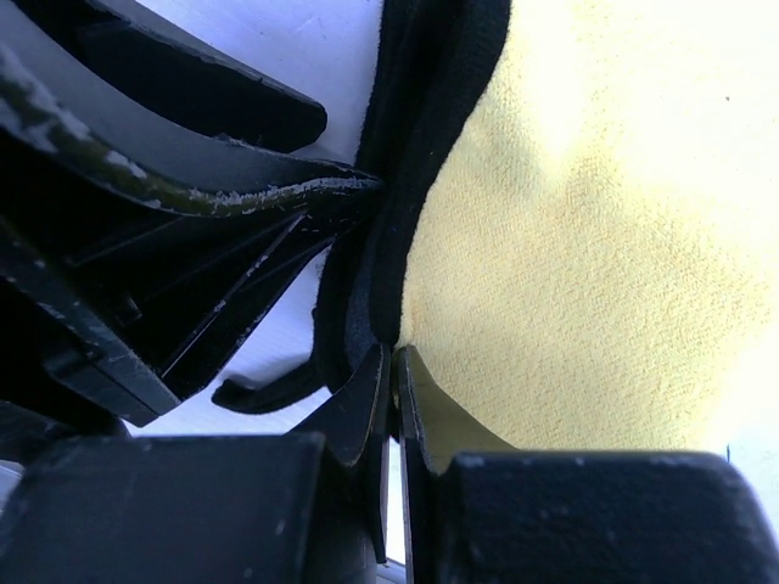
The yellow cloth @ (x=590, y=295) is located 7 cm from the end effector's fingertips.
